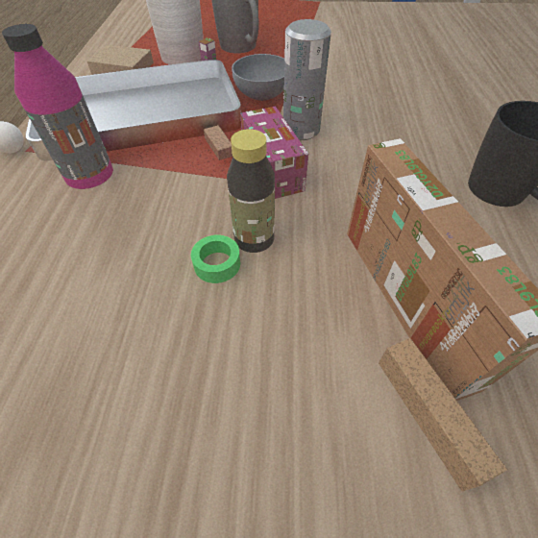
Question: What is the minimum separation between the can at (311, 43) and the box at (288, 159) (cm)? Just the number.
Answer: 2.3

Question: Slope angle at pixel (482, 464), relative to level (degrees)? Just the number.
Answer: 0

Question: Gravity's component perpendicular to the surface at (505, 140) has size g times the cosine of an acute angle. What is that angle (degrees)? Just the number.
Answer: 89

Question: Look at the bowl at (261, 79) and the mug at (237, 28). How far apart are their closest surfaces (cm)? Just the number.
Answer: 7.9

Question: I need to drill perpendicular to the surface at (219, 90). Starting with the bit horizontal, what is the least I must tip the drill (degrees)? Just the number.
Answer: 89

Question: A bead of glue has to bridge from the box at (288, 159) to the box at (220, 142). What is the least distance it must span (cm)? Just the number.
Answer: 1.4

